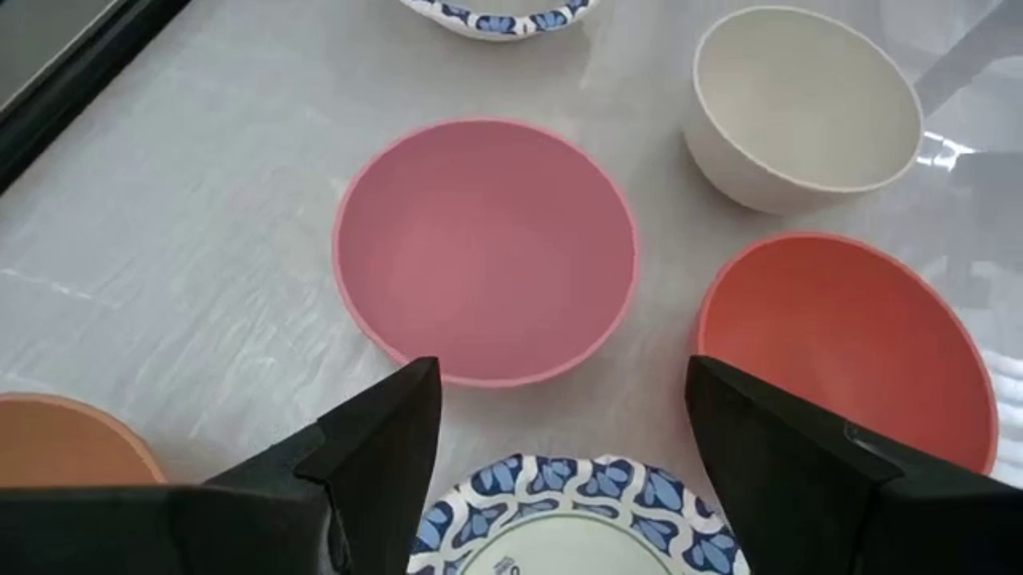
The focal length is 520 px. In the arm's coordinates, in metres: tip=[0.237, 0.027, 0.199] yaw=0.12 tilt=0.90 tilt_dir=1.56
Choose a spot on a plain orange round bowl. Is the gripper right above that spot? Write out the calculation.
Plain orange round bowl: at (822, 318)
Where the gripper would land: (484, 508)
Gap right in the picture ~ 0.213 m
Gap up in the picture ~ 0.115 m
Picture right, in the arm's axes = (cos(yaw), sin(yaw)) = (cos(0.12), sin(0.12)) = (0.993, 0.120)
Picture up, in the arm's axes = (-sin(yaw), cos(yaw)) = (-0.120, 0.993)
Move = gap right * picture right + gap up * picture up = 0.213 * (0.993, 0.120) + 0.115 * (-0.120, 0.993) = (0.198, 0.140) m
Target = tip + move = (0.237, 0.027) + (0.198, 0.140) = (0.435, 0.167) m
Length of the move = sqrt(0.198**2 + 0.140**2) = 0.242 m
Lined up (within 0.02 m)? 0.242 >= 0.02, so no
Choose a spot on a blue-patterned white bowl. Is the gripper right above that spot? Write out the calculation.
Blue-patterned white bowl: at (545, 516)
Where the gripper would land: (484, 508)
Gap right in the picture ~ 0.035 m
Gap up in the picture ~ -0.001 m
Picture right, in the arm's axes = (cos(yaw), sin(yaw)) = (cos(0.12), sin(0.12)) = (0.993, 0.120)
Picture up, in the arm's axes = (-sin(yaw), cos(yaw)) = (-0.120, 0.993)
Move = gap right * picture right + gap up * picture up = 0.035 * (0.993, 0.120) + (-0.001) * (-0.120, 0.993) = (0.035, 0.003) m
Target = tip + move = (0.237, 0.027) + (0.035, 0.003) = (0.272, 0.030) m
Length of the move = sqrt(0.035**2 + 0.003**2) = 0.035 m
Lined up (within 0.02 m)? 0.035 >= 0.02, so no
